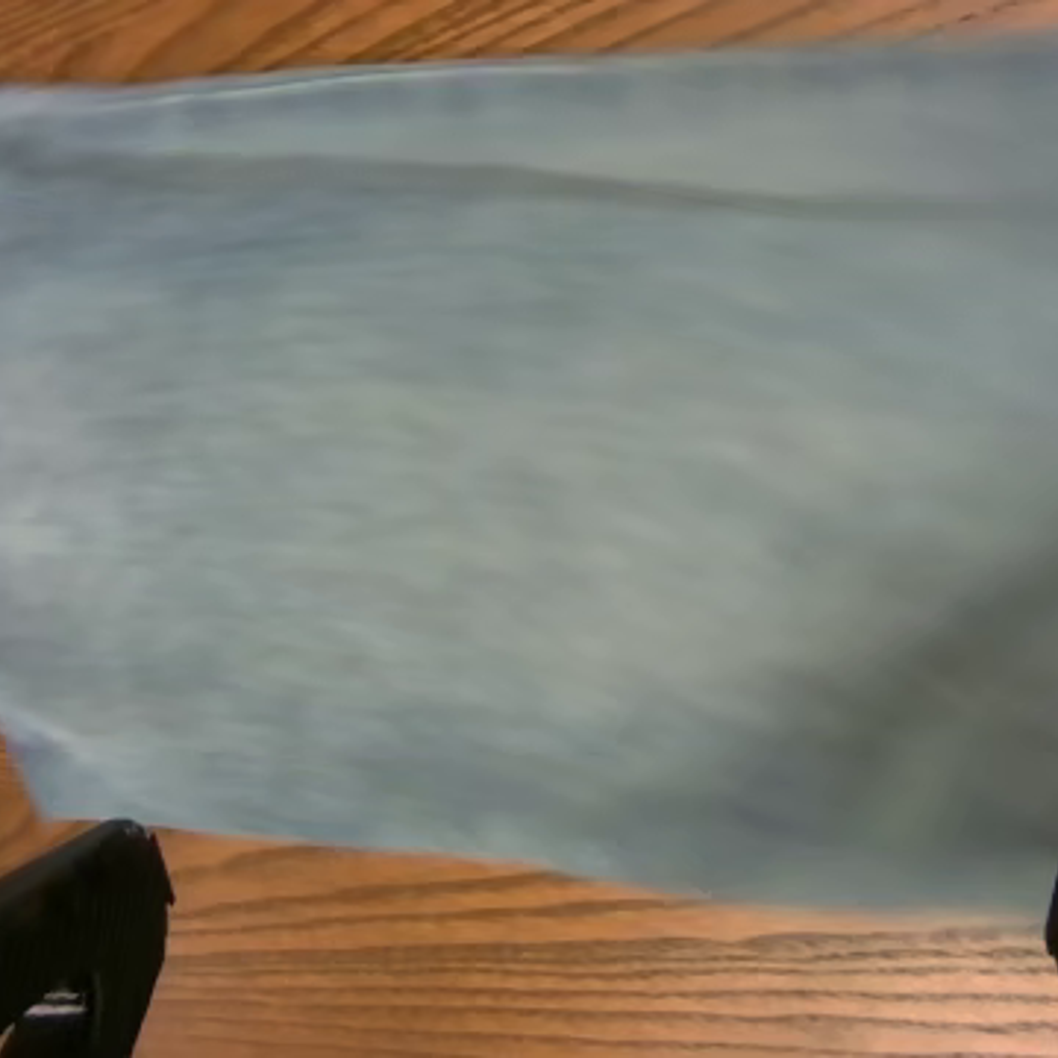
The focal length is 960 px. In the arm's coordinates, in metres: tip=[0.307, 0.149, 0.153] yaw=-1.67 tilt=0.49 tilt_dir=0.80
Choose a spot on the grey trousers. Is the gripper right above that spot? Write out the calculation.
Grey trousers: at (739, 474)
Going straight down, the gripper lands at: (859, 588)
Gap right in the image ≈ -0.033 m
Gap up in the image ≈ 0.028 m
Image right, in the arm's axes = (cos(yaw), sin(yaw)) = (cos(-1.67), sin(-1.67)) = (-0.099, -0.995)
Image up, in the arm's axes = (-sin(yaw), cos(yaw)) = (0.995, -0.099)
Move = gap right · image right + gap up · image up = -0.033 · (-0.099, -0.995) + 0.028 · (0.995, -0.099) = (0.031, 0.030) m
Goal = tip + move = (0.307, 0.149) + (0.031, 0.030) = (0.338, 0.179) m
Distance to move = √(0.031² + 0.030²) = 0.043 m
Lined up (within 0.02 m)? 0.043 ≥ 0.02, so no
